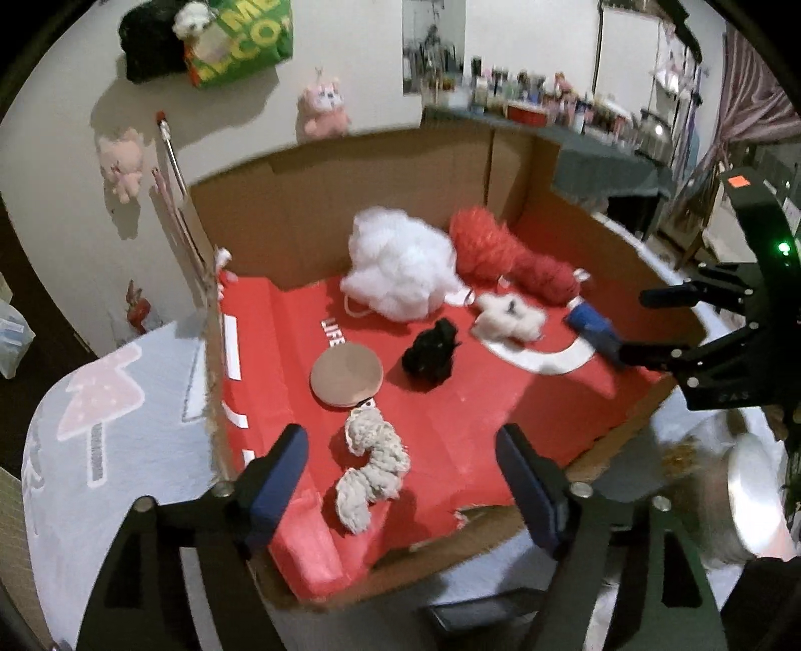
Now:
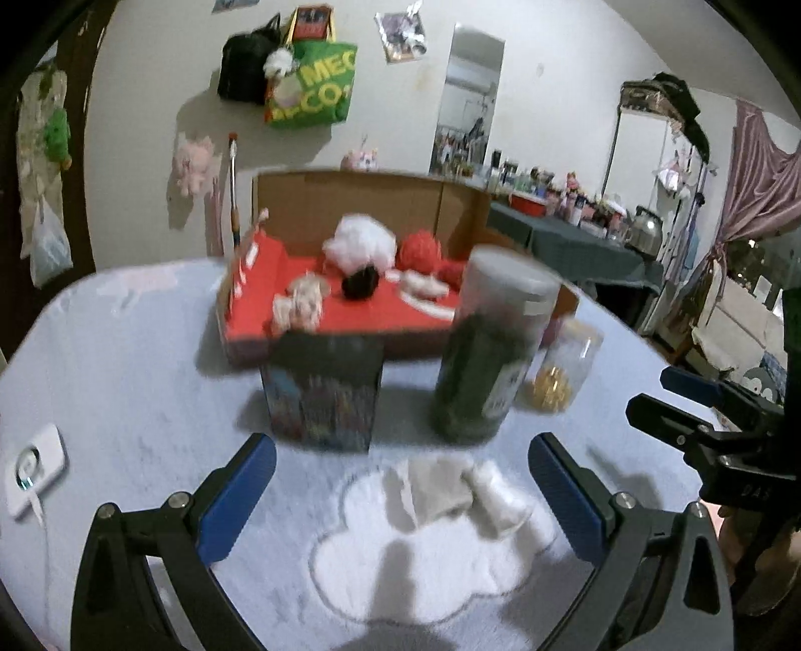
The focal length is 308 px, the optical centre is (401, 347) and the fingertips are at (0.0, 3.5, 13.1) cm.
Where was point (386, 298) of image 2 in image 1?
[470, 357]
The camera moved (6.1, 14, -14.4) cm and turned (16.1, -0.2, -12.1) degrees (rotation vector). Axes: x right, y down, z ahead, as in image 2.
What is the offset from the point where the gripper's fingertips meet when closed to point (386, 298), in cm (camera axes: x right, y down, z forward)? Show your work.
Match in image 1: (470, 357)
Lens distortion: small
Corrected for the turn = (470, 357) rotated by (-16.1, 0.2, 12.1) degrees = (462, 462)
Parallax in y = 462 − 298 = 164 px
Pixels from centre = 462 − 347 = 115 px
Depth = (focal length × move down − pixels from centre × move ahead) / parallax = (308 × 14 − 115 × (-14.4)) / 164 = (4312 − (-1656)) / 164 = 5968 / 164 = 36.4 cm
Right of the camera = (x − centre x) × depth / focal length = (386 − 401) × 36.4 / 308 = -1.8 cm
Down from the camera = (y − centre y) × depth / focal length = (298 − 347) × 36.4 / 308 = -5.8 cm
From the fingertips = (right, down, depth) − fingertips = (-1.8, -5.8, 36.4) − (0.0, 3.5, 13.1) = (-1.8, -9.3, 23.3) cm
Would closing now pinch that exact spot? no
